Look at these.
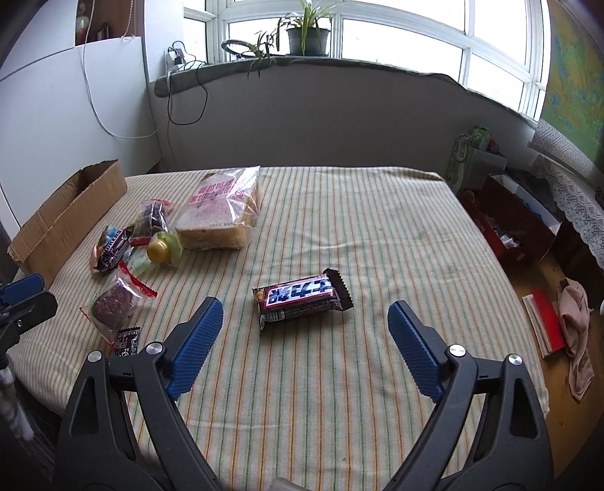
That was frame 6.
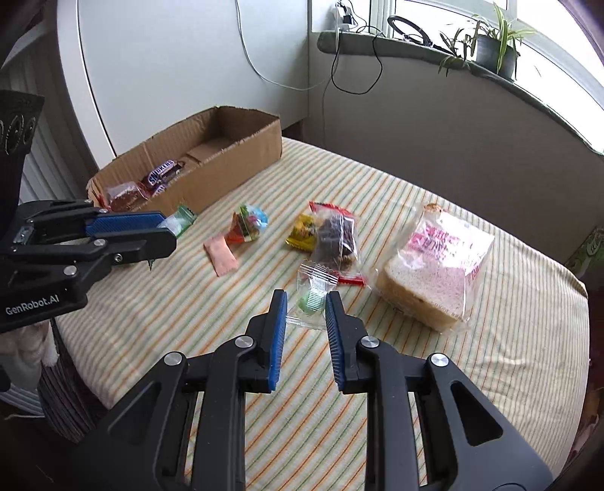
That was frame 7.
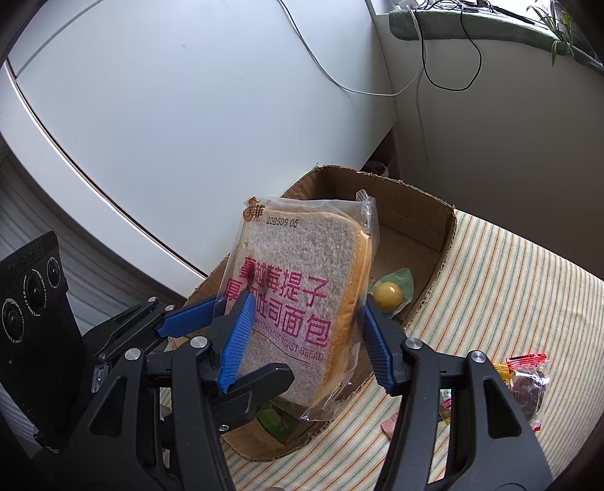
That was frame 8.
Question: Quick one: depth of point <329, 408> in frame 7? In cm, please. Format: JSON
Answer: {"estimate_cm": 13}

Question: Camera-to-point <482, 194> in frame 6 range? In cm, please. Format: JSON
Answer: {"estimate_cm": 58}

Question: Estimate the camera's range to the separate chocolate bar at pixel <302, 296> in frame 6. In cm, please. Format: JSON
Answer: {"estimate_cm": 17}

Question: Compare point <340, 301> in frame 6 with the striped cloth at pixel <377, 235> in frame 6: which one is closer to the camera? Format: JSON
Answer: {"estimate": "point <340, 301> in frame 6"}

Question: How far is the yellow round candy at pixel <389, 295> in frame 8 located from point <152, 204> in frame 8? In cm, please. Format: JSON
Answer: {"estimate_cm": 26}

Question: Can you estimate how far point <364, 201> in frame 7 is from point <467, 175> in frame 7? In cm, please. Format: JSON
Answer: {"estimate_cm": 50}

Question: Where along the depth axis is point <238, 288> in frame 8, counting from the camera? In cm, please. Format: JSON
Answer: {"estimate_cm": 13}

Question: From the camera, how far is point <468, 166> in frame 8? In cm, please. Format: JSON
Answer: {"estimate_cm": 50}

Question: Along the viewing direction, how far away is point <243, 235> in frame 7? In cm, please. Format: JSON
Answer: {"estimate_cm": 22}

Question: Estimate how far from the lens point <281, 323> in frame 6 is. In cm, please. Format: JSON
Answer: {"estimate_cm": 18}

